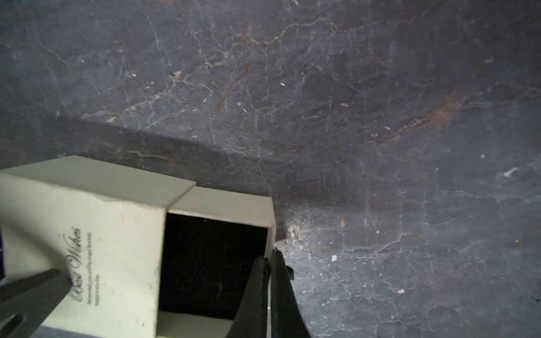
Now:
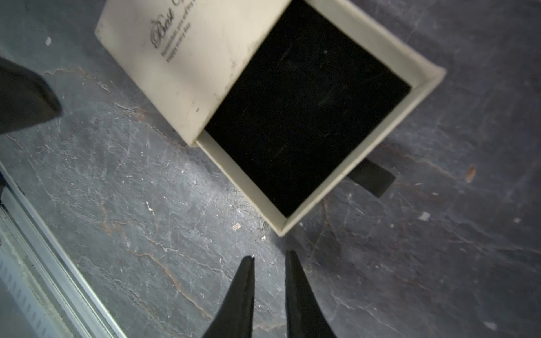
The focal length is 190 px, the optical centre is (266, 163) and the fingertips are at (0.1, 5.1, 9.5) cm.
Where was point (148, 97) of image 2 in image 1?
[97, 335]
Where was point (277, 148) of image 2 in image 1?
[217, 289]
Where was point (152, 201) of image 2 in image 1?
out of view
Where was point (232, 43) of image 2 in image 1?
[140, 274]
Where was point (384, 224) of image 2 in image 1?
[316, 276]
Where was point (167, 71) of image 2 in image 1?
[101, 312]
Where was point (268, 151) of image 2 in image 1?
[212, 294]
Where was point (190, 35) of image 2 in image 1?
[103, 282]
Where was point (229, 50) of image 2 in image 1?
[141, 279]
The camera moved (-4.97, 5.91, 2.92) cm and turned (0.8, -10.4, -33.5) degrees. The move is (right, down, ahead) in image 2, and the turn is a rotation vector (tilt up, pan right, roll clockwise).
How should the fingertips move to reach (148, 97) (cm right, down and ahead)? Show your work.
In image 1: (97, 335)
Lens distortion: small, but non-square pixels can throw off triangulation
Estimated depth ≈ 9.1 cm
Right of the camera ≈ -5.6 cm
Down from the camera ≈ -2.9 cm
Offset = (right, down, depth) − fingertips = (-5.6, -2.9, 9.1) − (0.1, 5.1, 9.5) = (-5.7, -8.0, -0.4) cm
Is that point where the fingertips would close? no
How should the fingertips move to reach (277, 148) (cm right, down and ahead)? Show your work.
In image 1: (217, 289)
Lens distortion: small, but non-square pixels can throw off triangulation
Estimated depth ≈ 10.4 cm
Right of the camera = (x − centre x) × depth / focal length = (277 − 266) × 10.4 / 190 = 0.6 cm
Down from the camera = (y − centre y) × depth / focal length = (148 − 163) × 10.4 / 190 = -0.8 cm
Offset = (right, down, depth) − fingertips = (0.6, -0.8, 10.4) − (0.1, 5.1, 9.5) = (0.5, -5.9, 0.9) cm
Is that point where the fingertips would close? no
